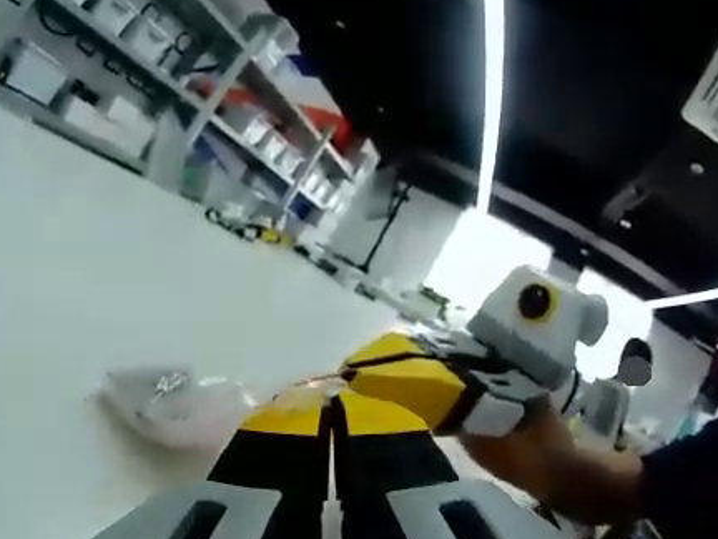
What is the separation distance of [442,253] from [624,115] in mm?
3239

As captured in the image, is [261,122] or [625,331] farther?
[625,331]

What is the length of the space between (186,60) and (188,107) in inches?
19.21

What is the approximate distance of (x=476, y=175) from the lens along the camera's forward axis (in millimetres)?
4738

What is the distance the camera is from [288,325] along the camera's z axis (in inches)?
18.71

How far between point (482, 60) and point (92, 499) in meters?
3.307

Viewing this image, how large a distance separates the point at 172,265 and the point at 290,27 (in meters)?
2.649

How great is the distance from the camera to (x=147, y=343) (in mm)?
207

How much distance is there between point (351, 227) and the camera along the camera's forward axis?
473.6cm

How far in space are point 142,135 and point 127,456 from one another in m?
2.161

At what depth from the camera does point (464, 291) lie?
4.906 meters

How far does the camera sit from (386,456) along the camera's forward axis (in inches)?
3.15

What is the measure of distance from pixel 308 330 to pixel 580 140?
3.593 metres

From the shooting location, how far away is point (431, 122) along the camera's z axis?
3.961 meters

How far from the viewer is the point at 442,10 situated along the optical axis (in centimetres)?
215.7

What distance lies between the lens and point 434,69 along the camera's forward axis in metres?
2.937

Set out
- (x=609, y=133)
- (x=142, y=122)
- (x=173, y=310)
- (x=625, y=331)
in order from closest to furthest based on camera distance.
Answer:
1. (x=173, y=310)
2. (x=142, y=122)
3. (x=609, y=133)
4. (x=625, y=331)

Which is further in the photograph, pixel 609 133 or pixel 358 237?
pixel 358 237

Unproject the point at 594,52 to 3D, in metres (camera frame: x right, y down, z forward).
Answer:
(1.787, -1.536, 1.809)

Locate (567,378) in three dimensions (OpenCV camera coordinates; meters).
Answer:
(0.150, 0.080, 0.213)

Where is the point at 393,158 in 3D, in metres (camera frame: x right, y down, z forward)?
(0.514, -1.612, 5.010)

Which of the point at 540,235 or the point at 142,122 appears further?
the point at 540,235

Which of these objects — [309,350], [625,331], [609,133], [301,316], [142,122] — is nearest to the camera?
[309,350]
